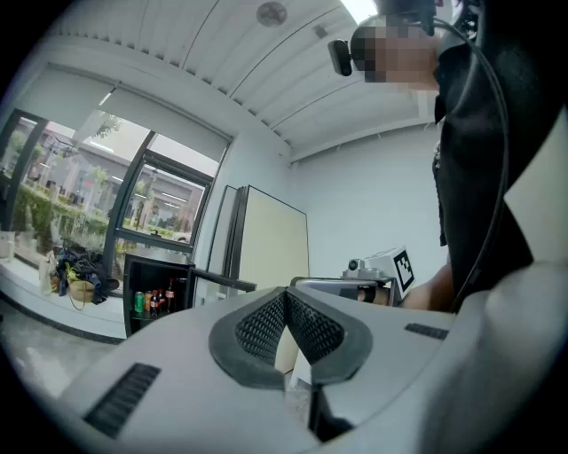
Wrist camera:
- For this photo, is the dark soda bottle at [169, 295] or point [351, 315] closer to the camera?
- point [351, 315]
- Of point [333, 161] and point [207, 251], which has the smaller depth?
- point [207, 251]
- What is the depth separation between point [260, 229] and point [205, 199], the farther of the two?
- 271 mm
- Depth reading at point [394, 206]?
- 1072 mm
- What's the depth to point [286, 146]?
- 1976 mm
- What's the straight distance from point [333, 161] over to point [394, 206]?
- 980 mm
